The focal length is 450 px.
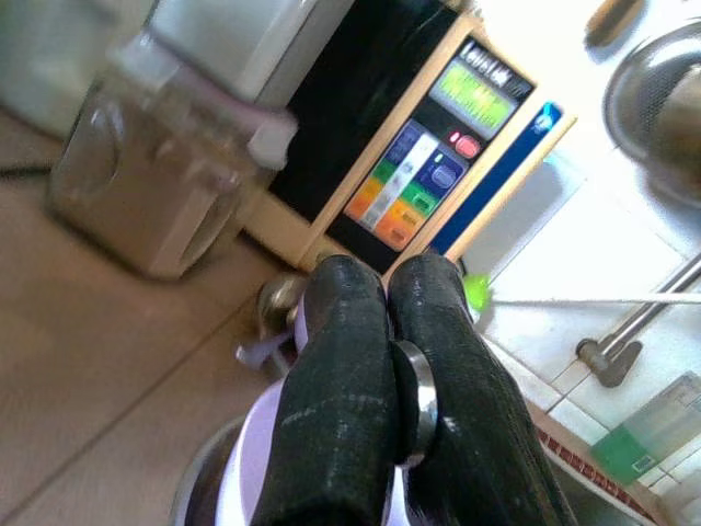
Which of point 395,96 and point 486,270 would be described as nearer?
point 395,96

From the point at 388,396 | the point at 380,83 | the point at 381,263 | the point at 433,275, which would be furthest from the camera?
the point at 381,263

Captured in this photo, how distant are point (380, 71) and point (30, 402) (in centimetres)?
33.4

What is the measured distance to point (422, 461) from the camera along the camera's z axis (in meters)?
0.06

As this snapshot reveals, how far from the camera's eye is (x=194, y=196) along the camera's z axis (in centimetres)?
28.7

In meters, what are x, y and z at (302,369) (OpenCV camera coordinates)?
(-0.007, 0.016, 0.064)

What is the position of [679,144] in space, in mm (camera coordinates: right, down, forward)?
(332, -120, 446)

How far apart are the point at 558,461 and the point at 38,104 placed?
2.183 ft

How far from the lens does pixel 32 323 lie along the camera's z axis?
0.24 meters

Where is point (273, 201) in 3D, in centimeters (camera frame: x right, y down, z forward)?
(-7.6, -5.8, 42.1)

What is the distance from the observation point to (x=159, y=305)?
0.31 meters

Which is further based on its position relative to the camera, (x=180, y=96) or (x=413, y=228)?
(x=413, y=228)

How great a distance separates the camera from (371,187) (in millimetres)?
404

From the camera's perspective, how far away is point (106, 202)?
29.3 centimetres

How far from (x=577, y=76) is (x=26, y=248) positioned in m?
0.56

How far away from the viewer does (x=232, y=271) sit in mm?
393

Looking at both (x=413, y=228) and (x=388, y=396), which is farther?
(x=413, y=228)

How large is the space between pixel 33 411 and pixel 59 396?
0.53 inches

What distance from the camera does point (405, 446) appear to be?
0.201ft

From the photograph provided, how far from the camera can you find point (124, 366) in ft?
0.82

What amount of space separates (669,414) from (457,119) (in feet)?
1.59

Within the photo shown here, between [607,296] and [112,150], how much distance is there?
0.54m

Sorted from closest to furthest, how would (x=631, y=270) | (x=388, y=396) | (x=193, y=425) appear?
(x=388, y=396), (x=193, y=425), (x=631, y=270)
